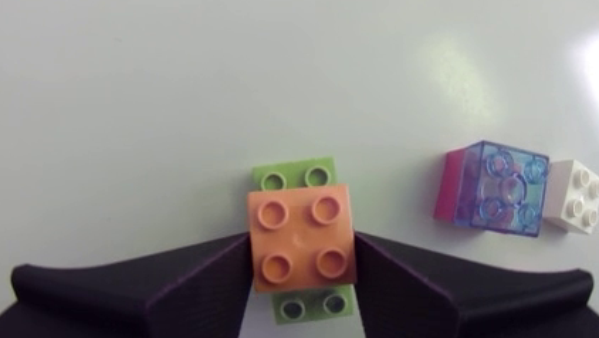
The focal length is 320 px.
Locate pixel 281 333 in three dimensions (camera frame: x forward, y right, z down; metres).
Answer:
(0.135, -0.008, 0.075)

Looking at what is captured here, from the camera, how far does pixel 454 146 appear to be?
13.8 cm

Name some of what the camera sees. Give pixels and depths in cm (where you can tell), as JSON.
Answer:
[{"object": "small white brick", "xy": [574, 196], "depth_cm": 11.7}, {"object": "small orange brick", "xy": [304, 235], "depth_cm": 9.9}, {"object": "clear blue brick", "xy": [496, 188]}, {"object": "longer green brick", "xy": [300, 178], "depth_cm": 11.7}]

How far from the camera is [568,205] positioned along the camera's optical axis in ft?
0.383

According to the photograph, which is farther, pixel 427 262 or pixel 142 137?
pixel 142 137

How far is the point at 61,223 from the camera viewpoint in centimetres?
13.8

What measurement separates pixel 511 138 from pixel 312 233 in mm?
115

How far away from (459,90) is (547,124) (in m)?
0.061

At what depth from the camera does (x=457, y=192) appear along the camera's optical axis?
117mm

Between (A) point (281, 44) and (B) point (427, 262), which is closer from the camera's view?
(B) point (427, 262)

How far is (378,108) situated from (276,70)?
0.049 meters

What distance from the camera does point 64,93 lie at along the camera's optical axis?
0.142 m

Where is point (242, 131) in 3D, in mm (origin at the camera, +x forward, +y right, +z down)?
(139, -25, -16)

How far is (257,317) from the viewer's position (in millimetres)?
135

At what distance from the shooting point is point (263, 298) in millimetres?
136

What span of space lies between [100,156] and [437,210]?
16.3 centimetres

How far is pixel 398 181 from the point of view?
0.137 meters
